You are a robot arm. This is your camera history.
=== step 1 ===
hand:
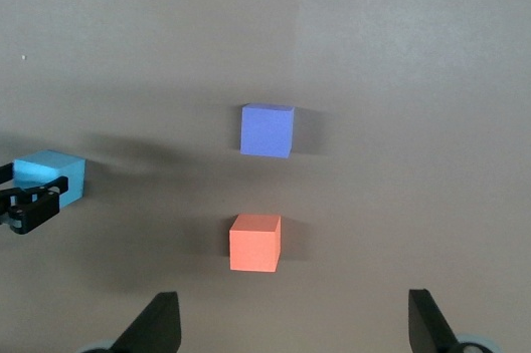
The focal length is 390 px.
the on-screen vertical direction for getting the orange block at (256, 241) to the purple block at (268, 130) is up
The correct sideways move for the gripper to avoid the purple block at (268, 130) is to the right.
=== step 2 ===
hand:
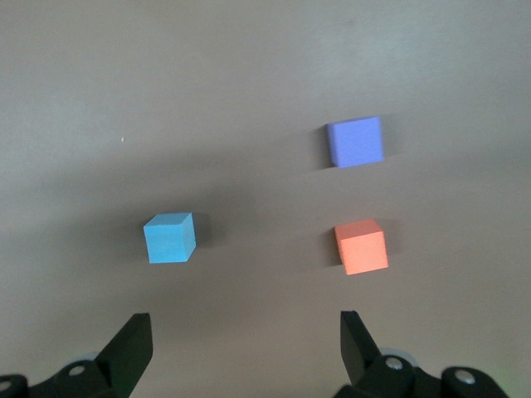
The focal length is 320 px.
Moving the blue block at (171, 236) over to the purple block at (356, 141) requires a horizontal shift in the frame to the right.
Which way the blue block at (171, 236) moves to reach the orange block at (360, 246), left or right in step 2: right.
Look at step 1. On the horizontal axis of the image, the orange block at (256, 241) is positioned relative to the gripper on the left.
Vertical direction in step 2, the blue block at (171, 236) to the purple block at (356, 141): up.
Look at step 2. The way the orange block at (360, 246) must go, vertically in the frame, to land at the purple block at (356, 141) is up.
